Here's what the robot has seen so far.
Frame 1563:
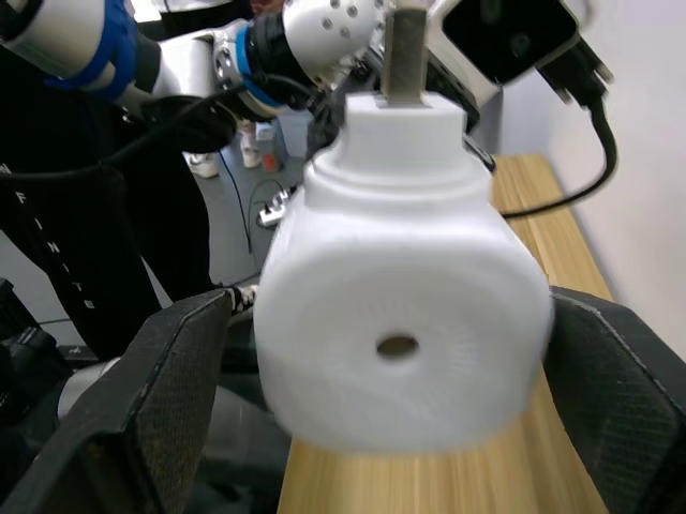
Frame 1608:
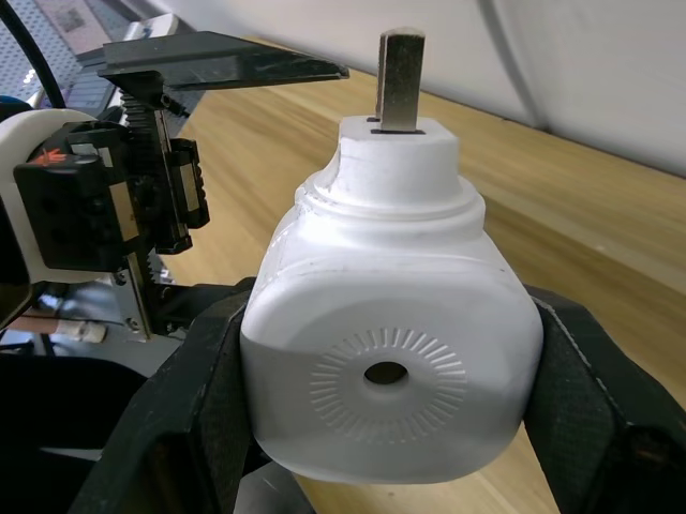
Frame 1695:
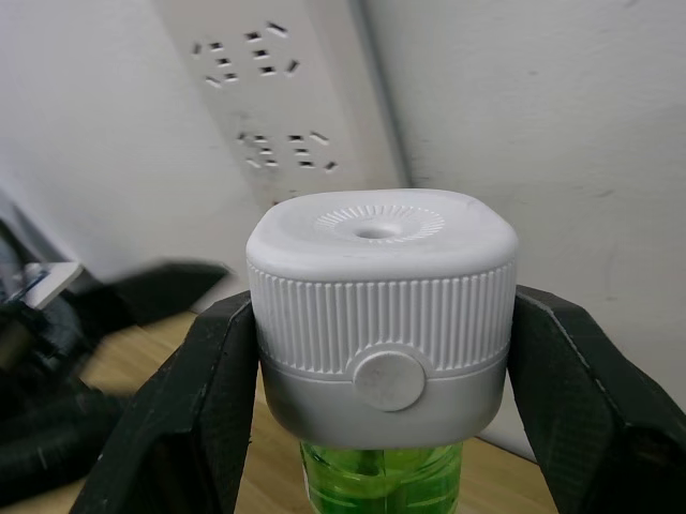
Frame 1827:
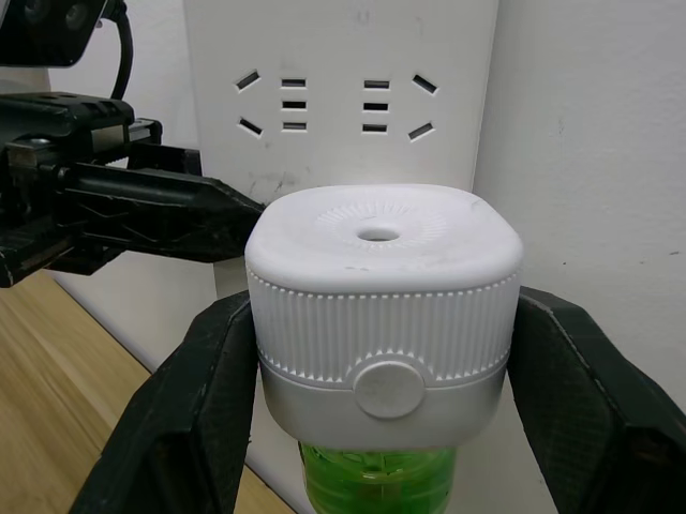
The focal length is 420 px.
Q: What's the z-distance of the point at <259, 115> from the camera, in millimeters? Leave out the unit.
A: 116
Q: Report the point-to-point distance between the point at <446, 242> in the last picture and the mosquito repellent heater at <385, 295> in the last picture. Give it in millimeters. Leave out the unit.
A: 17
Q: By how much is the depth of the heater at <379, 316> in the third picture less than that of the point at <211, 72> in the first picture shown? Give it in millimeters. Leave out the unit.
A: 235
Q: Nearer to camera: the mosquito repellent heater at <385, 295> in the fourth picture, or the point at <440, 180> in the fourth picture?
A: mosquito repellent heater at <385, 295> in the fourth picture
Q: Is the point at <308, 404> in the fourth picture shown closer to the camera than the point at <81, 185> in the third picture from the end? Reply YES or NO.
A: YES
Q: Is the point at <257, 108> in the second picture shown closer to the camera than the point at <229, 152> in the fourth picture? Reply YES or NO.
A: NO
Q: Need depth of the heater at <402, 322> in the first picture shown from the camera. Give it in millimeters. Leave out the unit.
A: 84
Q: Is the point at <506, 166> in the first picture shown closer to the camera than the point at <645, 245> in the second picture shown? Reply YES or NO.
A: NO
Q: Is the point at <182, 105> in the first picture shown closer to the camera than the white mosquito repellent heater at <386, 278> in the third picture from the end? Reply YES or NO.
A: NO
